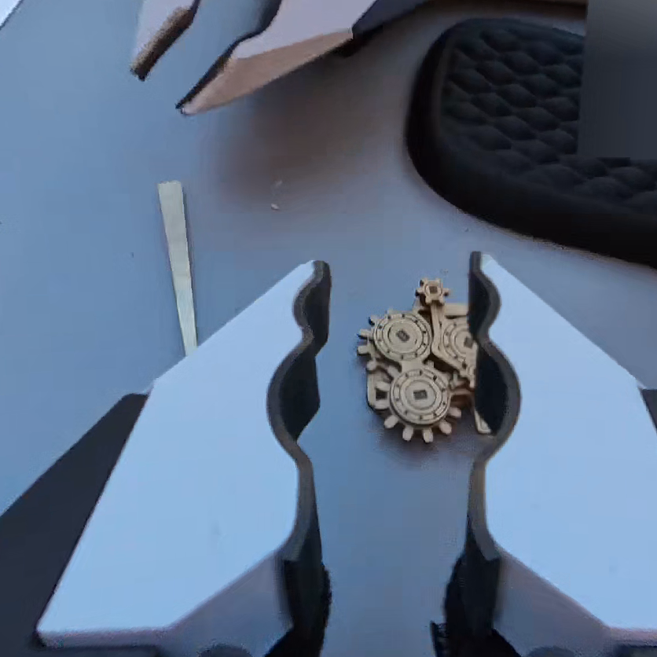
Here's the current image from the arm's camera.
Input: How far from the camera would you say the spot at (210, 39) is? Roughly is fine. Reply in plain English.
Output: About 0.30 meters from the camera.
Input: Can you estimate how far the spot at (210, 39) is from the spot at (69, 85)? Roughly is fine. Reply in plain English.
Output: Straight line: 0.07 meters.
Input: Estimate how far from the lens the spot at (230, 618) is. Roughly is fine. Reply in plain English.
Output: Roughly 0.07 meters.
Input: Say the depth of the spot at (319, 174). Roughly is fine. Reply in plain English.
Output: 0.26 meters or so.
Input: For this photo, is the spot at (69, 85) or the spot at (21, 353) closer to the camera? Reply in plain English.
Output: Pretty sure it's the spot at (21, 353).
